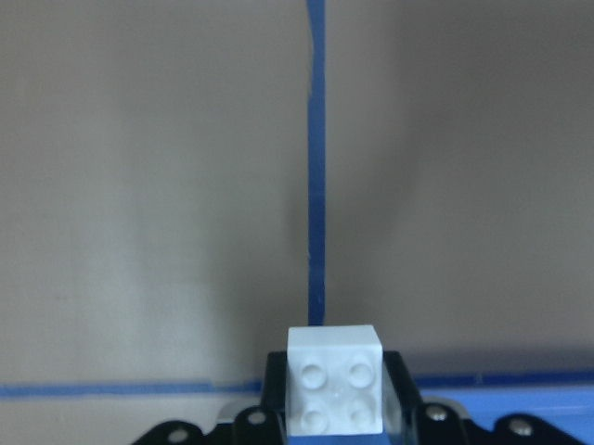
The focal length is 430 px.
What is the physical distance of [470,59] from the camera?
9.47 inches

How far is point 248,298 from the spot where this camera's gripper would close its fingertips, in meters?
0.110

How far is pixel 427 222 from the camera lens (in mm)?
255

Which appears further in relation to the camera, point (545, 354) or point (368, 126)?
point (545, 354)

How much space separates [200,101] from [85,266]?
11.8 cm

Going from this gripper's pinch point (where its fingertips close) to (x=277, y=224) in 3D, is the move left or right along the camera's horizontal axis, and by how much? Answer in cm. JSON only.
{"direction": "left", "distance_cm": 2.5}

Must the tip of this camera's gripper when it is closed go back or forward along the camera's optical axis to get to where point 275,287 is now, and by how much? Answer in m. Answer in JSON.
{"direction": "forward", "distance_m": 0.099}

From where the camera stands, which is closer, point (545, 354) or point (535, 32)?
point (535, 32)

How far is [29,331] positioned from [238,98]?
188 mm

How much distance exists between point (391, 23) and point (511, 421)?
0.206 meters

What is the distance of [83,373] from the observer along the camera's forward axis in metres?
0.265

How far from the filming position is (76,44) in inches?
9.19

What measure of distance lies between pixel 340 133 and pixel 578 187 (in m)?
0.146

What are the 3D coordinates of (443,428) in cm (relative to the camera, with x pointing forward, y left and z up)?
(10.6, -3.6, -5.1)

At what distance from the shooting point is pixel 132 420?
0.889 feet

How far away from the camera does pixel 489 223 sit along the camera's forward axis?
0.256 m

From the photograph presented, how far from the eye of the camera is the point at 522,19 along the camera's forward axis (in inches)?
9.36

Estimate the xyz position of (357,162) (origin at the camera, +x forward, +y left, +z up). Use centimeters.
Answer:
(24.8, -3.4, 3.6)

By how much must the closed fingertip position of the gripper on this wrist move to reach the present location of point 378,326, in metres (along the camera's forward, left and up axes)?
(0.105, -0.036, -0.006)

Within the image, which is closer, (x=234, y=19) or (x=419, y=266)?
(x=234, y=19)

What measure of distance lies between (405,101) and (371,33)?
0.041 metres

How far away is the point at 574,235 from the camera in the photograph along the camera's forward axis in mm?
259

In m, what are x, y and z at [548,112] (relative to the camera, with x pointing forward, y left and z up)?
(0.246, -0.143, 0.064)

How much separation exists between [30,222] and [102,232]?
4.2 centimetres

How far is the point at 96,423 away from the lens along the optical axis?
0.889 ft
